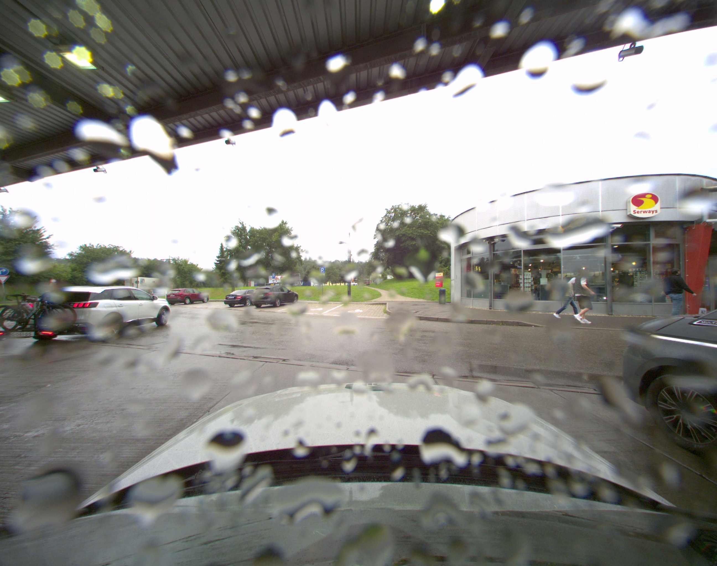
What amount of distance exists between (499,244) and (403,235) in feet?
93.6

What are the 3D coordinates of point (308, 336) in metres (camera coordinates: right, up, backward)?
(-1.65, -1.63, -8.03)

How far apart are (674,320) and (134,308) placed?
41.4ft

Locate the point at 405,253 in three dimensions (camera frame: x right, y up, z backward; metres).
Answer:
(6.98, 4.51, -44.17)

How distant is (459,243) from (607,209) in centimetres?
670

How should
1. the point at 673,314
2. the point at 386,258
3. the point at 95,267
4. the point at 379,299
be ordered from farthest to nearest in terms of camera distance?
the point at 95,267, the point at 386,258, the point at 379,299, the point at 673,314

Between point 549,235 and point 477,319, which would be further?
point 549,235

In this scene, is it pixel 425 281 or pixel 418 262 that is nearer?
pixel 425 281

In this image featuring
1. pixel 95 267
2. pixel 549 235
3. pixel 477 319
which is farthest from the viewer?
pixel 95 267

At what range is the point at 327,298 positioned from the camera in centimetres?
2641

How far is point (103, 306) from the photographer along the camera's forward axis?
7.84m

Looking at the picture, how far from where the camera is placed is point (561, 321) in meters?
9.79

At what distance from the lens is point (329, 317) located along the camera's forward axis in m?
13.0

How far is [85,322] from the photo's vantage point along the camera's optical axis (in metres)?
7.42

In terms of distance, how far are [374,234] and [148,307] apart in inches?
1599

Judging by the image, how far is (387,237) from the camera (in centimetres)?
4214

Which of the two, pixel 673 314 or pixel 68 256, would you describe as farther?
pixel 68 256

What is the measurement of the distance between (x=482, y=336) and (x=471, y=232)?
8624mm

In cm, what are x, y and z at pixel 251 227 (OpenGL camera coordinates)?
(-2074, 974, -4947)

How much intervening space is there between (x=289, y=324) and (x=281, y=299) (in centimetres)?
1117

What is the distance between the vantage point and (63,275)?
47.9 m

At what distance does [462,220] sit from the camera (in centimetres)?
1571

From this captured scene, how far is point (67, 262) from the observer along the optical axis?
5329 centimetres
